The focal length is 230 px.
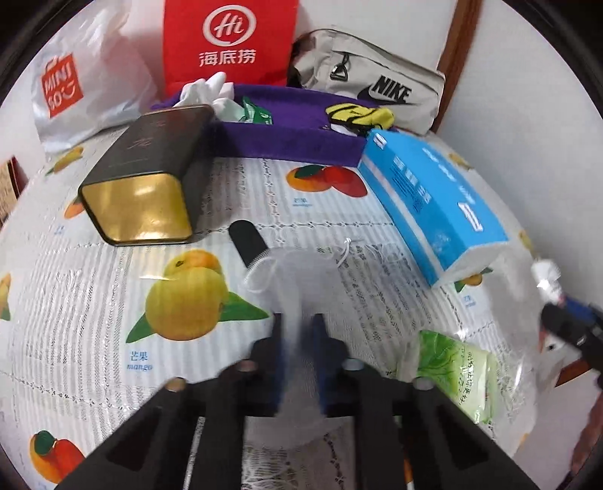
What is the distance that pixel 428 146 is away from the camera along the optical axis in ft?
0.65

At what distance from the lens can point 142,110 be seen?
0.26 metres

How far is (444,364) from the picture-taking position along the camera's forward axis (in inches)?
3.90

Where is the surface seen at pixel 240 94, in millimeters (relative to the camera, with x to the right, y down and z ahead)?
(-98, -284, 310)

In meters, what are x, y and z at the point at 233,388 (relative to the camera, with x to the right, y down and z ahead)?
(-0.021, 0.041, 0.065)

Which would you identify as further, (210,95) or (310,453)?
(210,95)

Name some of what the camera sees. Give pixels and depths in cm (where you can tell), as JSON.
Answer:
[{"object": "thin see-through drawstring pouch", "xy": [302, 271]}, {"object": "green packet", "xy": [452, 372], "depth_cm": 9.7}]

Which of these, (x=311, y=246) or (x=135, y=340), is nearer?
(x=135, y=340)

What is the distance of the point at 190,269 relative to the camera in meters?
0.14

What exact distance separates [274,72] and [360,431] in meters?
0.47

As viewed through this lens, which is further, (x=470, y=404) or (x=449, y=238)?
(x=449, y=238)

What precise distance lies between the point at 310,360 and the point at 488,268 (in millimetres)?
223

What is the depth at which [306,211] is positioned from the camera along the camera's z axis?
188mm

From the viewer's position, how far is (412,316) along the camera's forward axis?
0.475ft

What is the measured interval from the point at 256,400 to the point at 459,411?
6.7cm

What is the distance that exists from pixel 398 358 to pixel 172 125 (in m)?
0.23

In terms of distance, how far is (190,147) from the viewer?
0.12 m

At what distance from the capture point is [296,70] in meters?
0.33
